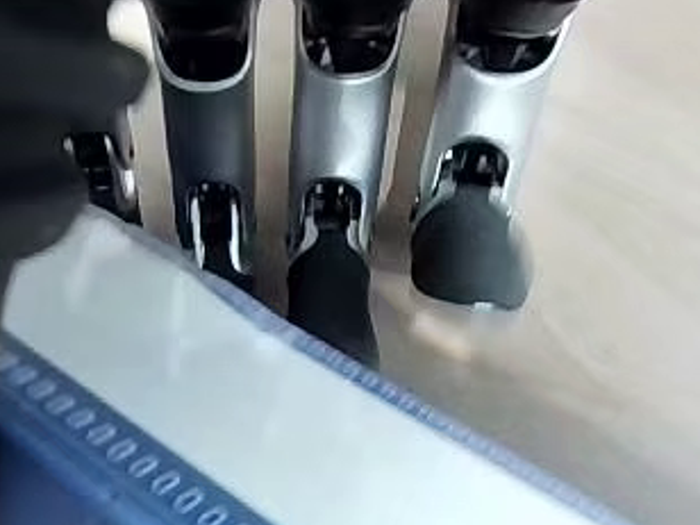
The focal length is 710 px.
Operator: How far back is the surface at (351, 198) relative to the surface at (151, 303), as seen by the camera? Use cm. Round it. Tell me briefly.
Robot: It's 4 cm farther away.
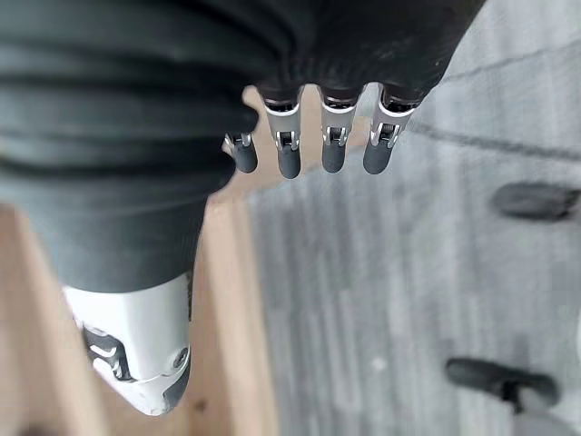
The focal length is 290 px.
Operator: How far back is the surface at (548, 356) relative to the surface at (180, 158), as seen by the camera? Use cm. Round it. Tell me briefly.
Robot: It's 46 cm farther away.
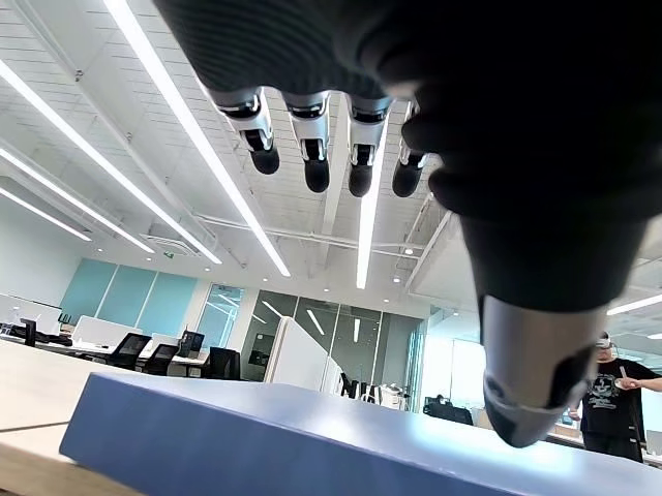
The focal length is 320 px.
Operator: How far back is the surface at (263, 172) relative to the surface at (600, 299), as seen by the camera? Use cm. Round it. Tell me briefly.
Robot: It's 11 cm farther away.
